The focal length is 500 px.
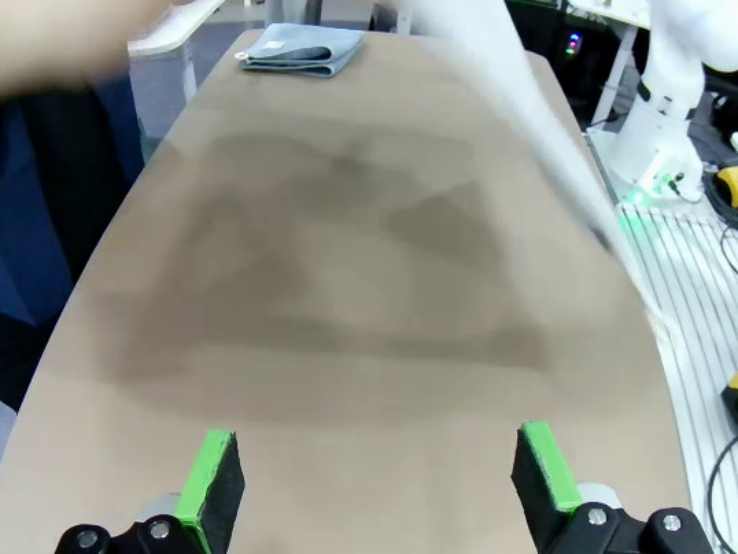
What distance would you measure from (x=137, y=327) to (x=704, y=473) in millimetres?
666

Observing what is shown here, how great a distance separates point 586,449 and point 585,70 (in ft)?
7.92

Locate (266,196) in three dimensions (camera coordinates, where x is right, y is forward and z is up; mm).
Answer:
(-115, 552, 91)

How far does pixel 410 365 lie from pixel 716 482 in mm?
442

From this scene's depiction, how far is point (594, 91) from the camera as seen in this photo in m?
2.31

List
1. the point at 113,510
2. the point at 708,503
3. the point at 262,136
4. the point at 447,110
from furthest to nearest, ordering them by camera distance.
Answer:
the point at 447,110
the point at 262,136
the point at 708,503
the point at 113,510

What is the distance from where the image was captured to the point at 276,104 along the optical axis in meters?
0.69

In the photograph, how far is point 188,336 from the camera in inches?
16.78

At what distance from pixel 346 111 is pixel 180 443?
19.75 inches

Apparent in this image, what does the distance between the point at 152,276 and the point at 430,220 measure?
29.7 centimetres

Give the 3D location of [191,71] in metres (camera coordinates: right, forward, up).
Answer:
(-0.481, 1.220, 0.560)

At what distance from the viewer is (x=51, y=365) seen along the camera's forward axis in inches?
15.58

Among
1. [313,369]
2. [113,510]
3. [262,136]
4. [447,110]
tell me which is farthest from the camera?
[447,110]

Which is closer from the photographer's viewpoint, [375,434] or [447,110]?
[375,434]

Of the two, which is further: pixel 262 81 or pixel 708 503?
pixel 262 81

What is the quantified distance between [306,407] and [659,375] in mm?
331

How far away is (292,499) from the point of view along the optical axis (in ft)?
1.11

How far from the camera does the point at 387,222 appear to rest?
1.748ft

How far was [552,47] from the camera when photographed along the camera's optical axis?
2086 millimetres

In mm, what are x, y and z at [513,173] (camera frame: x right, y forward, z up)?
(183, 607, 133)

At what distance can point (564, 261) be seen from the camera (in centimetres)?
51.1

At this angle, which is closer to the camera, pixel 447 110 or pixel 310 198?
pixel 310 198

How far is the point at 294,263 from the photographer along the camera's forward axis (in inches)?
19.18
